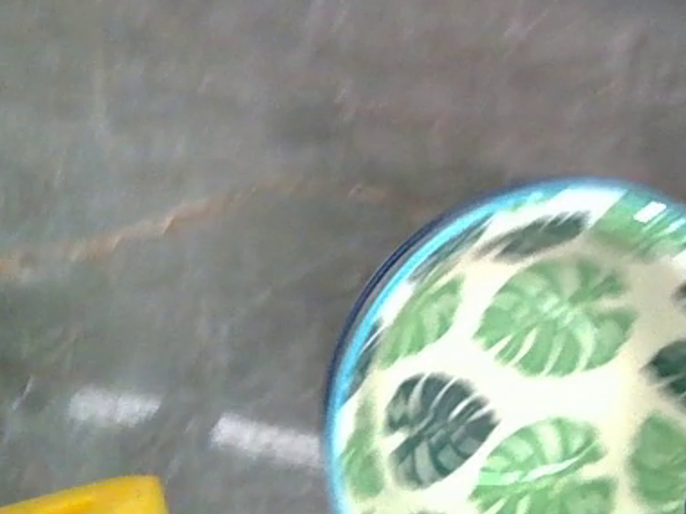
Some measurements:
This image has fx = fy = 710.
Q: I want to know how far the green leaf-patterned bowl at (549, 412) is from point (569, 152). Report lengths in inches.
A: 3.4
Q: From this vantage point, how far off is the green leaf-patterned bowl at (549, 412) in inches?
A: 8.8
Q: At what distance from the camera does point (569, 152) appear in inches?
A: 9.1
